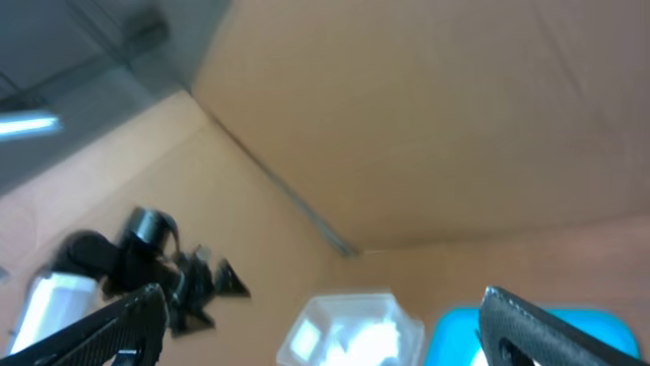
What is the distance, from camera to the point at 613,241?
0.526 metres

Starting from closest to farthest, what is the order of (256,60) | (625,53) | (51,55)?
1. (625,53)
2. (256,60)
3. (51,55)

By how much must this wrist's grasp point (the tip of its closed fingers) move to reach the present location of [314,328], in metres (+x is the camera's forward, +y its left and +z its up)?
(0.780, 0.021, -0.357)

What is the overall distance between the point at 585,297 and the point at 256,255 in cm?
82.7

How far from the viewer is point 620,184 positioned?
0.520 meters

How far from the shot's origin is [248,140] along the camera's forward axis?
3.271ft

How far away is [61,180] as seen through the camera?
795mm

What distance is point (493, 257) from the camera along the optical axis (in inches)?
26.74

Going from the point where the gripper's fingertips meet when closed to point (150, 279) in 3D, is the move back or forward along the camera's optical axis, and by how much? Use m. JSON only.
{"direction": "forward", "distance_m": 0.380}

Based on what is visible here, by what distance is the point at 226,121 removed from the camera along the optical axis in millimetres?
975

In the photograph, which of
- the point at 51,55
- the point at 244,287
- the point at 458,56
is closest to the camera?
the point at 458,56

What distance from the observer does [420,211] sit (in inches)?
31.86

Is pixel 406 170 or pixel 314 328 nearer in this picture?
pixel 406 170

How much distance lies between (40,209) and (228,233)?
0.456 m

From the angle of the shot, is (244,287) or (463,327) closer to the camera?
(244,287)

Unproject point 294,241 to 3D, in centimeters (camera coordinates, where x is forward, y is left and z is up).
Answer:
(114.4, 9.8, -20.7)

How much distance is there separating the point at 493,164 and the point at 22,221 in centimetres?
101.3

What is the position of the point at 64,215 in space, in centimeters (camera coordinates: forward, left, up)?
(78.7, 62.2, -8.1)

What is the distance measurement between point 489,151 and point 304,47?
396 mm

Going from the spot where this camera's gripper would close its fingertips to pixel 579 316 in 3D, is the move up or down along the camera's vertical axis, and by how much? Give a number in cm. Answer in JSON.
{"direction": "down", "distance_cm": 16.0}

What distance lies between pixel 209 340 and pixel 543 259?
0.842m

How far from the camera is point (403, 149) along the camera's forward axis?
2.275 feet

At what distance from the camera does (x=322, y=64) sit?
0.641 meters

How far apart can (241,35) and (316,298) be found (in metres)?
0.656

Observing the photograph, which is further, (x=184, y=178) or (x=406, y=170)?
(x=184, y=178)

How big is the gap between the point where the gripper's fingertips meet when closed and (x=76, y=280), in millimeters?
441

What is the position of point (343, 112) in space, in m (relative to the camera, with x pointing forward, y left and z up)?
(0.703, -0.046, 0.147)
